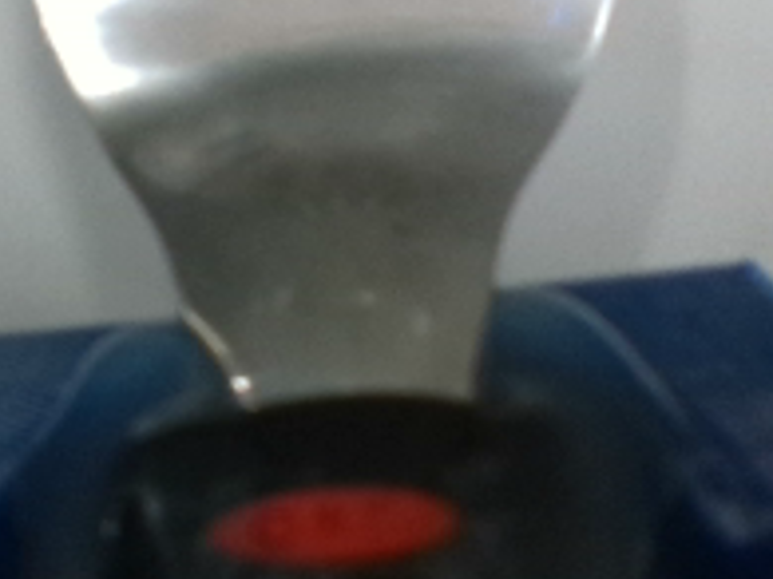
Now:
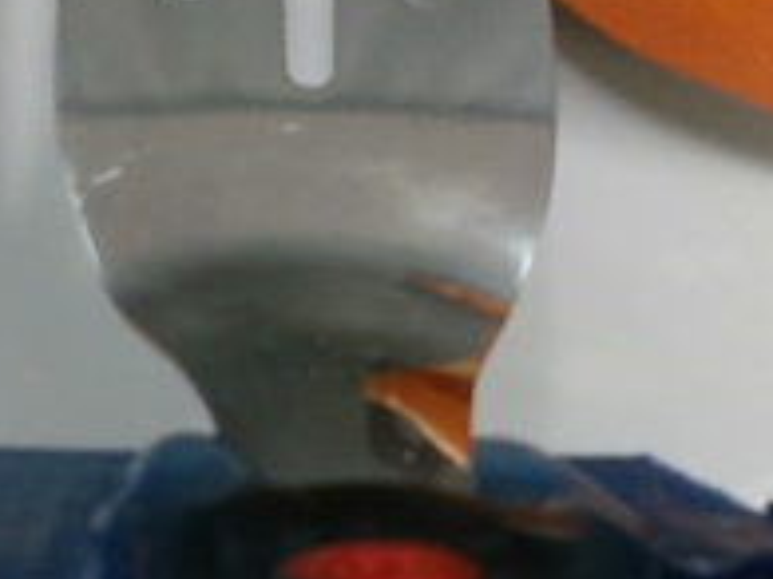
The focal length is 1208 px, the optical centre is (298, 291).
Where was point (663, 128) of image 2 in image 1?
out of view
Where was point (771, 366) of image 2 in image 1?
out of view
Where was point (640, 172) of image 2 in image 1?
out of view
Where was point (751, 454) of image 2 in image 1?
out of view
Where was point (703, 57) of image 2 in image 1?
out of view
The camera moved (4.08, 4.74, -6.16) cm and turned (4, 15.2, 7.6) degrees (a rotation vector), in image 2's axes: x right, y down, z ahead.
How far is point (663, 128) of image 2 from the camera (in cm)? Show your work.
Match in image 1: out of view, so can't triangulate
Depth ≈ 17.5 cm
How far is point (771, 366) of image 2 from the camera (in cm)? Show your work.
Match in image 1: out of view, so can't triangulate
Depth ≈ 16.2 cm
